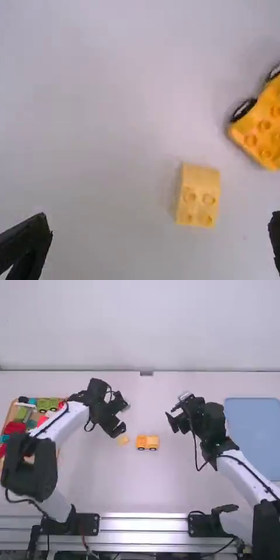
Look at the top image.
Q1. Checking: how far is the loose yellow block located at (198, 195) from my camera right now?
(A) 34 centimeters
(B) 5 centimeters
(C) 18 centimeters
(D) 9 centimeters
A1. C

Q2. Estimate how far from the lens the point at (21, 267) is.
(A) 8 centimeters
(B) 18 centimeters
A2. A

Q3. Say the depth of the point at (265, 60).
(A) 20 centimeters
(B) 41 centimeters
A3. A

